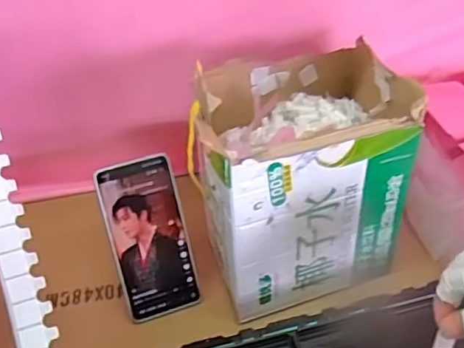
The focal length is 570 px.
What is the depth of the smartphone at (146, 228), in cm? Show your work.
Edges: (128, 161), (170, 313)
Physical size across the line of sight ~ 16.1 cm
Apparent size = sqrt((170 - 128)**2 + (313 - 161)**2) = 158 px
Depth = focal length * physical size / apparent size = 570 * 16.1 / 158 = 58.1 cm
